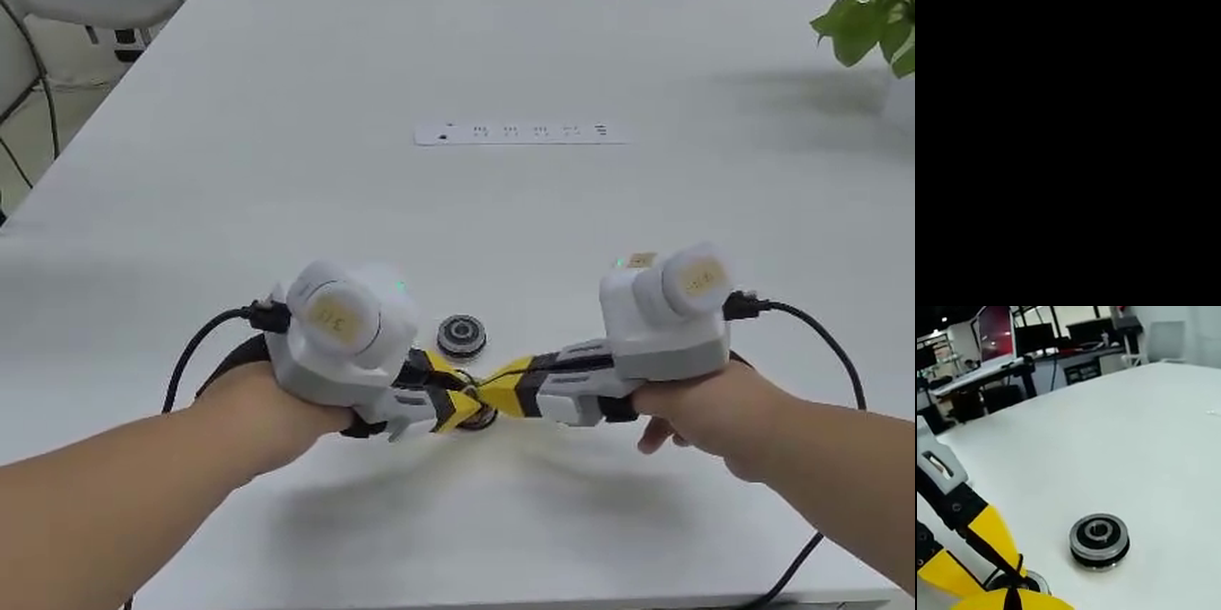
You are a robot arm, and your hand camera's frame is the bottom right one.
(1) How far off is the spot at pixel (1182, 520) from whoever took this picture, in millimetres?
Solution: 183 millimetres
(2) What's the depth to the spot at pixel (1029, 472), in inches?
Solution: 11.4 inches
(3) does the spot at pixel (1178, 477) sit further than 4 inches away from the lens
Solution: Yes
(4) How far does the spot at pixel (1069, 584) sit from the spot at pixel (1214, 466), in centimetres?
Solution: 20.9 centimetres
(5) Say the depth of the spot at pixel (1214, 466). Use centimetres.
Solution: 24.2 centimetres
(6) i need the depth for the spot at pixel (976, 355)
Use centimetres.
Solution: 440.8 centimetres
